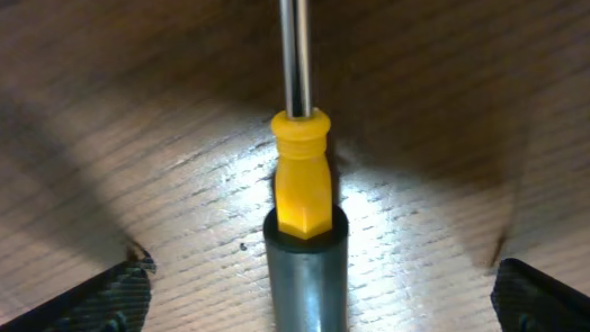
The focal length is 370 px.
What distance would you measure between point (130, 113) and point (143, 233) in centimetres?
3.3

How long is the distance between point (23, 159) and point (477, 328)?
13.0 centimetres

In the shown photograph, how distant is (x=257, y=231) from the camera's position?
92 mm

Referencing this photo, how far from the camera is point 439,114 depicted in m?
0.074

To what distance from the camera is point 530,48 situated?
0.066 meters

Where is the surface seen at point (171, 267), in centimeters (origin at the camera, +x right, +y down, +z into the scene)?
(-3.3, 2.7, 10.0)

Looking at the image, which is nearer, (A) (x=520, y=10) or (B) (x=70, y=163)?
(A) (x=520, y=10)

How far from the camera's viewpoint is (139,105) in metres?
0.075

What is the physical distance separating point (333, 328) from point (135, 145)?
60mm

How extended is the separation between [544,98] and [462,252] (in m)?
0.044

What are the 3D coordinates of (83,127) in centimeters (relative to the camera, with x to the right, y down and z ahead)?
(-4.4, -0.8, 7.9)

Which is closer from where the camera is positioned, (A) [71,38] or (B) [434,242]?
(A) [71,38]

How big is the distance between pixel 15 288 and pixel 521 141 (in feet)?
0.445

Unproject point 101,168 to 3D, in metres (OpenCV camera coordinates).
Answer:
(-0.043, 0.000, 0.084)

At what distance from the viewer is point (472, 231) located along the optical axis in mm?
90

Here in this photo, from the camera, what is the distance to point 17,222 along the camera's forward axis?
0.093 meters

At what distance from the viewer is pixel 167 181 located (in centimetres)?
8.5

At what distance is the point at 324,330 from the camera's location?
8.2 centimetres

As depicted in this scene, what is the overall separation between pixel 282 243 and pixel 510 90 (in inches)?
2.17

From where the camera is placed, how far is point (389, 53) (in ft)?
0.222
